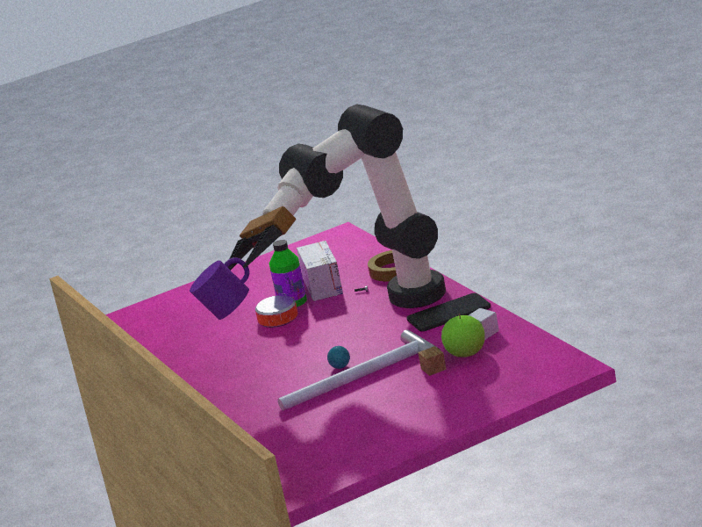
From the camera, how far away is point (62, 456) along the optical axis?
488.4 cm

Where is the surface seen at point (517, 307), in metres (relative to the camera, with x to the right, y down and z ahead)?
(0.459, 0.122, 5.196)

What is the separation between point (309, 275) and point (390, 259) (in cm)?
21.6

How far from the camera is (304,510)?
126.36 inches

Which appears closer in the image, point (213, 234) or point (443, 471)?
point (443, 471)

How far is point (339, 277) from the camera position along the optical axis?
12.936 feet

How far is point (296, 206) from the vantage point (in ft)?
12.118

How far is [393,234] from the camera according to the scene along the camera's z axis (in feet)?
12.419

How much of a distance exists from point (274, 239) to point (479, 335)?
17.02 inches

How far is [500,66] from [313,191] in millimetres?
3477

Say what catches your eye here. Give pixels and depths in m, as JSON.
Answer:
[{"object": "hammer", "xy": [357, 371], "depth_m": 3.582}, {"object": "block", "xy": [432, 360], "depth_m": 3.548}]

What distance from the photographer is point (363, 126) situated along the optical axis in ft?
12.005

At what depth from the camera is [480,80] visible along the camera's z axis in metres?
6.973

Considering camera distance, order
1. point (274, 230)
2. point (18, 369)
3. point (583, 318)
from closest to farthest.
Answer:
point (274, 230)
point (583, 318)
point (18, 369)

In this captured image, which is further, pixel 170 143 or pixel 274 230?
pixel 170 143

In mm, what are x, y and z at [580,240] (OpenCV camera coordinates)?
(674, -68, 5527)

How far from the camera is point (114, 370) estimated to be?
379.0 cm

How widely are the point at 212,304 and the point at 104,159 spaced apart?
345.4cm
